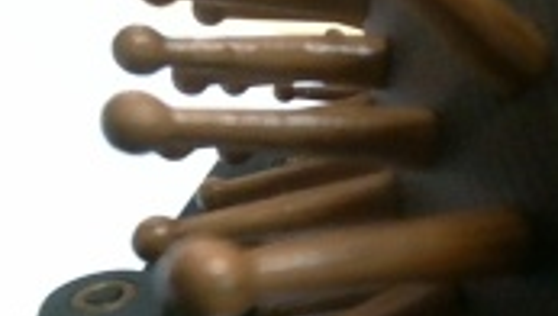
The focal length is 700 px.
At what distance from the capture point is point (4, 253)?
0.210 meters

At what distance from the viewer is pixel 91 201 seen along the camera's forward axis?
0.762 feet

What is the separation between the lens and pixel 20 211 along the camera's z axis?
0.723 feet

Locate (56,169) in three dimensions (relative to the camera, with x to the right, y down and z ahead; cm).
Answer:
(-6.7, 0.4, 23.5)

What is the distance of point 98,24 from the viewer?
0.947 ft

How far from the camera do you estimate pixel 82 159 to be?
0.241 metres

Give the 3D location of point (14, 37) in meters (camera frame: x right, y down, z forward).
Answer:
(-0.086, -0.039, 0.262)

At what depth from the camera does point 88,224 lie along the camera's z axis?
227 mm

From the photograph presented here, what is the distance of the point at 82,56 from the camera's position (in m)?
0.272

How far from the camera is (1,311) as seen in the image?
19.9 centimetres

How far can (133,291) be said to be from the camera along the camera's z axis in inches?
3.67
